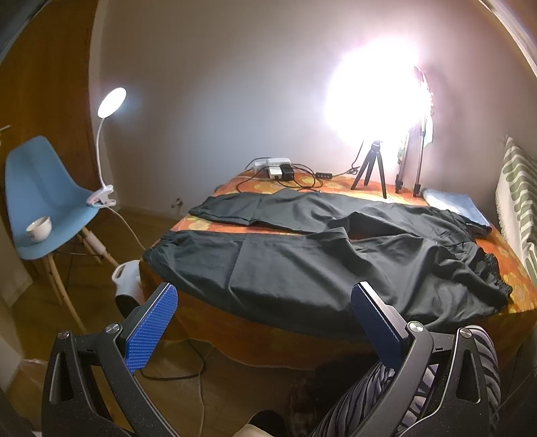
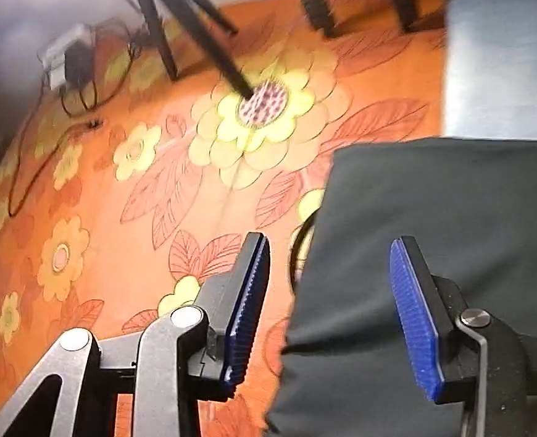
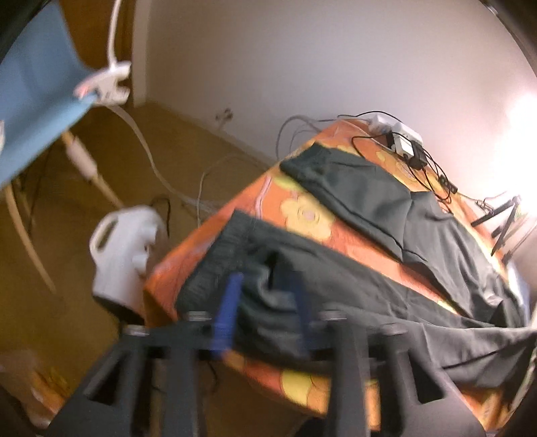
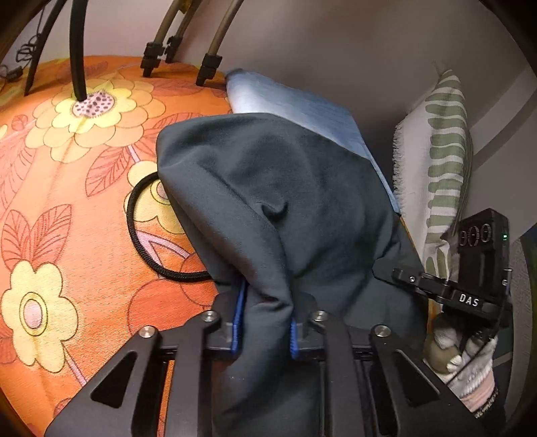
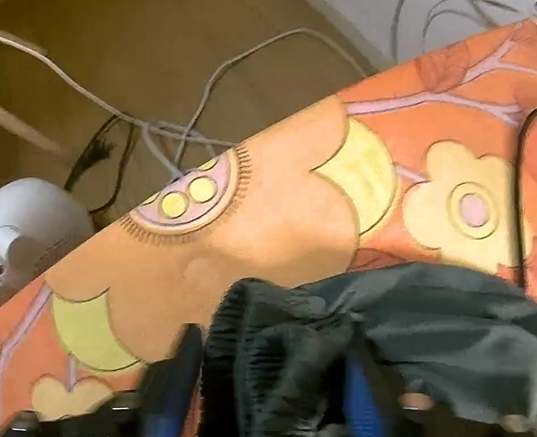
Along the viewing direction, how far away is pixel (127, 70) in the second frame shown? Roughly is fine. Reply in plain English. 50 cm, roughly.
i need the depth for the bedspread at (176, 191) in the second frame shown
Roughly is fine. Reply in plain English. The camera is 35 cm from the bedspread at (176, 191) in the second frame shown.
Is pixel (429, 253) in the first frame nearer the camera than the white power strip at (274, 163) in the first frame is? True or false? true
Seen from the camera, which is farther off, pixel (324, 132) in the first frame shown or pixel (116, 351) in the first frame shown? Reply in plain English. Farther: pixel (324, 132) in the first frame shown
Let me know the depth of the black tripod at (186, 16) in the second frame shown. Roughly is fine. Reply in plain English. About 31 cm.
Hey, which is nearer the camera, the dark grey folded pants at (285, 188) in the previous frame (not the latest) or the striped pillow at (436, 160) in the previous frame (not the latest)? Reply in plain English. the dark grey folded pants
